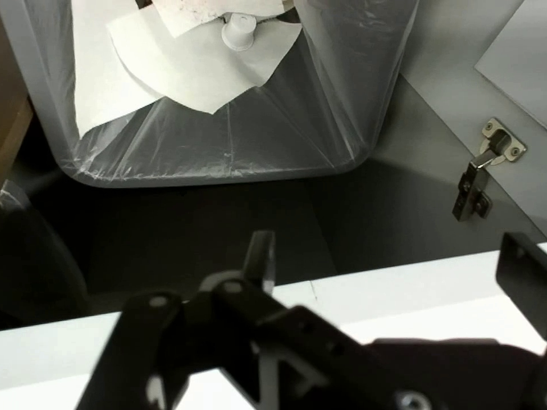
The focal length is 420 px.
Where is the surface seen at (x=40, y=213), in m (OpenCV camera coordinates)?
(-0.307, 0.012, 0.580)

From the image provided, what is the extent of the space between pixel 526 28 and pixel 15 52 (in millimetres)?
470

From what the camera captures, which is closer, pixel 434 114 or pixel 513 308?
pixel 513 308

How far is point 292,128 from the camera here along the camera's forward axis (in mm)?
562

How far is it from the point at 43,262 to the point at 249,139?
1.099 ft

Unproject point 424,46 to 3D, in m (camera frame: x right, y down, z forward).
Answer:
(0.186, -0.195, 0.504)

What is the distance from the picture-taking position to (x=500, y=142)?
0.392m

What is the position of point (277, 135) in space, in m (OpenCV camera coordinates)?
(0.006, -0.093, 0.556)

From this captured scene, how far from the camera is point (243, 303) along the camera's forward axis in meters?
0.109

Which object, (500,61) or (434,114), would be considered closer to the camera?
(500,61)

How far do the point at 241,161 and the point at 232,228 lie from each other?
0.538m

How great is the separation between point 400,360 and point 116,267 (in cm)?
93.6

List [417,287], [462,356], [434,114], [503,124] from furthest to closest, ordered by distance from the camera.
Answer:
[434,114] > [503,124] > [417,287] > [462,356]

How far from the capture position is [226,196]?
1137mm

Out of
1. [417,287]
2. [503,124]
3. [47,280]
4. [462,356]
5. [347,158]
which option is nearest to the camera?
[462,356]

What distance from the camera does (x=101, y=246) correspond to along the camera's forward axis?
971 mm

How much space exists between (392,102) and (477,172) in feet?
0.684

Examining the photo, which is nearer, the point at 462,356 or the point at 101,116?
the point at 462,356

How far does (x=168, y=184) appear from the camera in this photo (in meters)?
0.529

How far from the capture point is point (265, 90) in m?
0.558

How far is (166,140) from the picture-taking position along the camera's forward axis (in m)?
0.528

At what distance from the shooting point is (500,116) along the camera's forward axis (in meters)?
0.396

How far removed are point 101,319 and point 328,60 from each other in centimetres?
42.2
